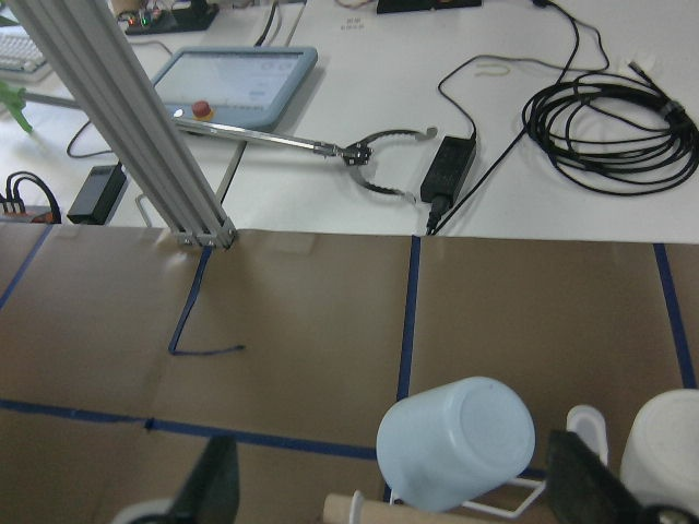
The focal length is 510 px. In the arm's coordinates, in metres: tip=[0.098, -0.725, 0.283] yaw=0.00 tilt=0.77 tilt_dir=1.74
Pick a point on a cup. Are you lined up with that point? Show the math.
Cup: pixel (457, 439)
Where the gripper would land if it went straight down: (415, 514)
Gap right in the picture: about 0.025 m
Gap up in the picture: about 0.038 m
Picture right, in the arm's axes = (cos(yaw), sin(yaw)) = (cos(0.00), sin(0.00)) = (1.000, 0.000)
Picture up, in the arm's axes = (-sin(yaw), cos(yaw)) = (0.000, 1.000)
Move = gap right * picture right + gap up * picture up = 0.025 * (1.000, 0.000) + 0.038 * (0.000, 1.000) = (0.025, 0.038) m
Target = tip + move = (0.098, -0.725) + (0.025, 0.038) = (0.123, -0.687) m
Distance to move = sqrt(0.025^2 + 0.038^2) = 0.045 m
Lined up (within 0.02 m)? 0.045 >= 0.02, so no
